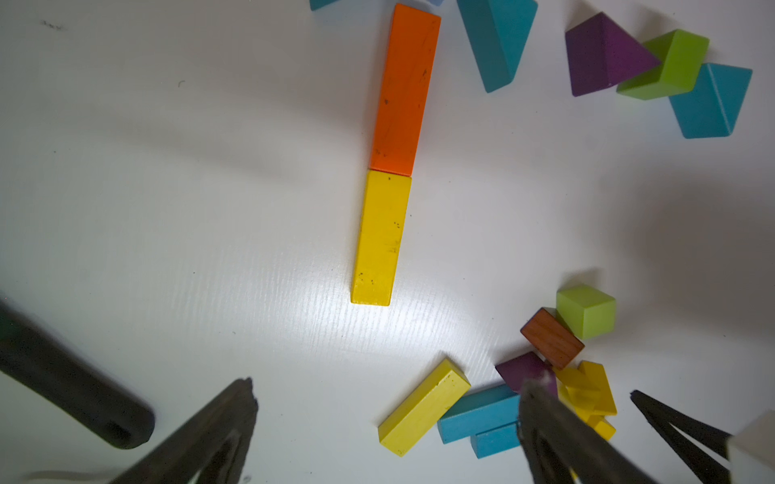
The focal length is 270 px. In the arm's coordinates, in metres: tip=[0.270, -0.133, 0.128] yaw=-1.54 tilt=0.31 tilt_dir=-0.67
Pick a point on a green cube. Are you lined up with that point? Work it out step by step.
Green cube: at (679, 47)
Spot straight below the gripper: (357, 282)
Offset right in the picture ≈ 0.210 m
Offset up in the picture ≈ 0.145 m
Picture right, in the arm's axes = (cos(yaw), sin(yaw)) = (cos(-1.54), sin(-1.54)) = (0.031, -1.000)
Picture up, in the arm's axes = (-sin(yaw), cos(yaw)) = (1.000, 0.031)
Move = offset right · picture right + offset up · picture up = 0.210 · (0.031, -1.000) + 0.145 · (1.000, 0.031) = (0.152, -0.206) m
New position = tip + move = (0.270, -0.133) + (0.152, -0.206) = (0.422, -0.339) m
Distance to move = √(0.152² + (-0.206)²) = 0.256 m
Lined up (within 0.02 m)? 0.256 ≥ 0.02, so no
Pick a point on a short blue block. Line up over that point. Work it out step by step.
Short blue block: at (496, 21)
Spot straight below the gripper: (357, 282)
Offset right in the picture ≈ 0.081 m
Offset up in the picture ≈ 0.150 m
Picture right, in the arm's axes = (cos(yaw), sin(yaw)) = (cos(-1.54), sin(-1.54)) = (0.031, -1.000)
Picture up, in the arm's axes = (-sin(yaw), cos(yaw)) = (1.000, 0.031)
Move = offset right · picture right + offset up · picture up = 0.081 · (0.031, -1.000) + 0.150 · (1.000, 0.031) = (0.153, -0.076) m
New position = tip + move = (0.270, -0.133) + (0.153, -0.076) = (0.423, -0.209) m
Distance to move = √(0.153² + (-0.076)²) = 0.171 m
Lined up to begin with (within 0.02 m)? 0.171 ≥ 0.02, so no
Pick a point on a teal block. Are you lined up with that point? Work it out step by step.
Teal block: at (706, 109)
Spot straight below the gripper: (357, 282)
Offset right in the picture ≈ 0.259 m
Offset up in the picture ≈ 0.113 m
Picture right, in the arm's axes = (cos(yaw), sin(yaw)) = (cos(-1.54), sin(-1.54)) = (0.031, -1.000)
Picture up, in the arm's axes = (-sin(yaw), cos(yaw)) = (1.000, 0.031)
Move = offset right · picture right + offset up · picture up = 0.259 · (0.031, -1.000) + 0.113 · (1.000, 0.031) = (0.121, -0.255) m
New position = tip + move = (0.270, -0.133) + (0.121, -0.255) = (0.391, -0.388) m
Distance to move = √(0.121² + (-0.255)²) = 0.282 m
Lined up (within 0.02 m)? 0.282 ≥ 0.02, so no
